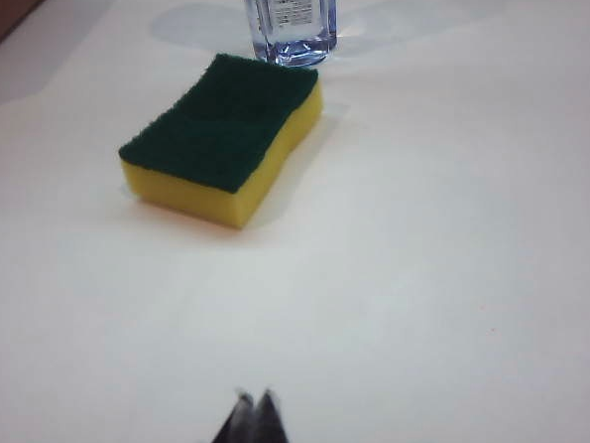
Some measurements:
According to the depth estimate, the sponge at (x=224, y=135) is 9.3 inches from the camera.
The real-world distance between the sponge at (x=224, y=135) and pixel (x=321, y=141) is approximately 2.4 inches.
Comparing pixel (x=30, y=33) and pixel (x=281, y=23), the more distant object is pixel (x=30, y=33).
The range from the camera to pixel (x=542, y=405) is 6.2 inches.
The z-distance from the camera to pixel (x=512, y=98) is 10.7 inches.
